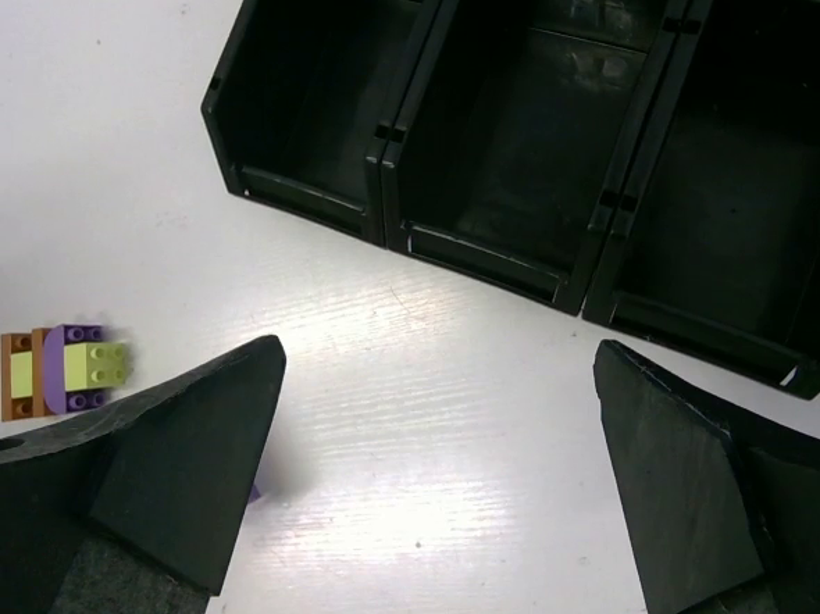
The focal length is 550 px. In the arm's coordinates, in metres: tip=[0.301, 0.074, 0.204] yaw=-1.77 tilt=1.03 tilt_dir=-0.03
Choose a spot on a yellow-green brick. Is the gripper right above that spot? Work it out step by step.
Yellow-green brick: at (93, 366)
Going straight down, the gripper lands at: (534, 355)
Offset right in the picture ~ -0.298 m
Offset up in the picture ~ -0.009 m
Picture right, in the arm's axes = (cos(yaw), sin(yaw)) = (cos(-1.77), sin(-1.77)) = (-0.198, -0.980)
Picture up, in the arm's axes = (-sin(yaw), cos(yaw)) = (0.980, -0.198)
Move = offset right * picture right + offset up * picture up = -0.298 * (-0.198, -0.980) + (-0.009) * (0.980, -0.198) = (0.050, 0.294) m
Goal = tip + move = (0.301, 0.074) + (0.050, 0.294) = (0.351, 0.368) m
Distance to move = sqrt(0.050**2 + 0.294**2) = 0.298 m
Lined up (within 0.02 m)? 0.298 >= 0.02, so no
